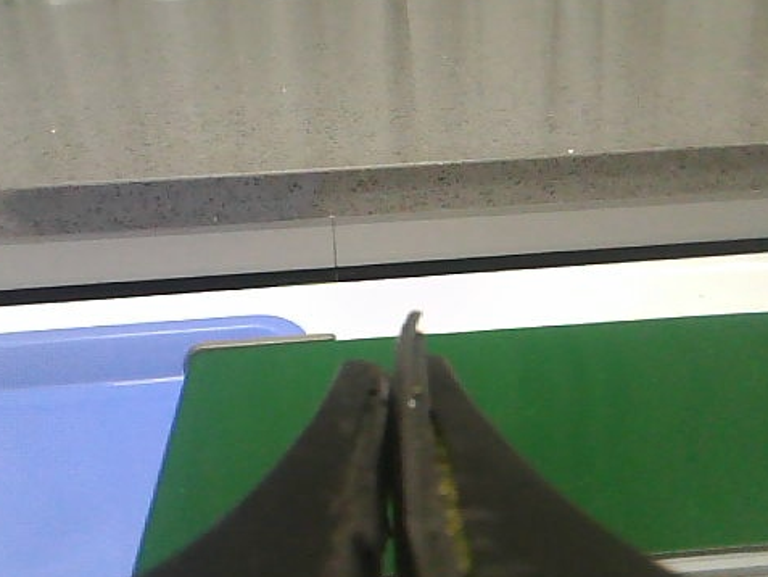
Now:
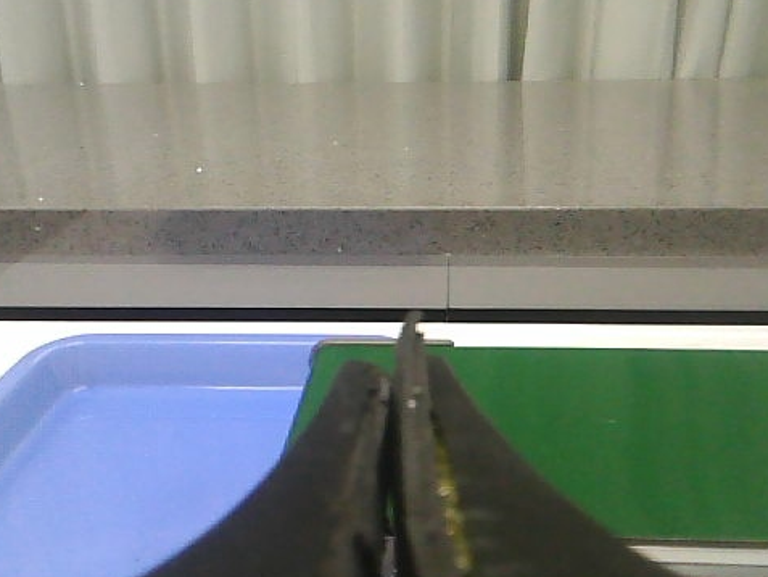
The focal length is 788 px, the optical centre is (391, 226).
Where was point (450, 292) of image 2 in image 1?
[335, 251]
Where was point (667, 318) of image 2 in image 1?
[552, 261]
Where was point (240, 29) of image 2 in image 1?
out of view
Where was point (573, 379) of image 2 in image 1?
[456, 373]
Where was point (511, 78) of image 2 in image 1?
out of view
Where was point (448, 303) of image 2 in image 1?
[335, 263]
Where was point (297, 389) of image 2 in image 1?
[178, 380]
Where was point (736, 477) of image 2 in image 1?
[611, 482]
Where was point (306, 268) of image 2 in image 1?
[182, 239]
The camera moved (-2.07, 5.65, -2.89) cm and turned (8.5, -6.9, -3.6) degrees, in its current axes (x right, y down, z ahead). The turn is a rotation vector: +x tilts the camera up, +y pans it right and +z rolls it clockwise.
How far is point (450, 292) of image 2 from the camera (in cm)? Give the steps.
Same point in image 1: (335, 251)
Lens distortion: small
Corrected for the turn = (335, 251) rotated by (-8.5, 6.9, 3.6) degrees = (425, 369)
Parallax in y = 369 - 292 = 77 px
Pixels from centre = 369 - 226 = 143 px
Depth = (focal length * move down - pixels from centre * move ahead) / parallax = (788 * 5.65 - 143 * (-2.89)) / 77 = (4452.2 - (-413.27)) / 77 = 4865.47 / 77 = 63.2 cm
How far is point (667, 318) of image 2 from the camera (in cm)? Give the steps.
Same point in image 1: (552, 261)
Lens distortion: small
Corrected for the turn = (552, 261) rotated by (-8.5, 6.9, 3.6) degrees = (652, 397)
Parallax in y = 397 - 318 = 79 px
Pixels from centre = 397 - 226 = 171 px
Depth = (focal length * move down - pixels from centre * move ahead) / parallax = (788 * 5.65 - 171 * (-2.89)) / 79 = (4452.2 - (-494.19)) / 79 = 4946.39 / 79 = 62.6 cm
